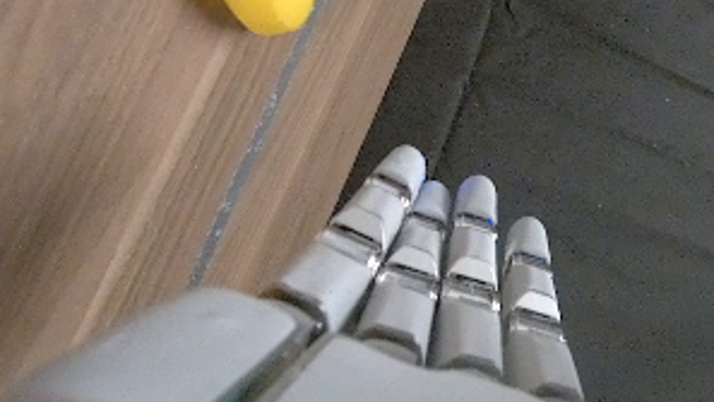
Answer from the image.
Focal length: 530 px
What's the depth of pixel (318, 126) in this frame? 46.9 cm.
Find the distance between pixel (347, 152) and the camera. 58.5 cm.
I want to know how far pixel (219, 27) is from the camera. 28.7 cm.
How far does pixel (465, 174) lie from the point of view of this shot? 61.8 cm.
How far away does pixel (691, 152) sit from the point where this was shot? 57.6 cm.
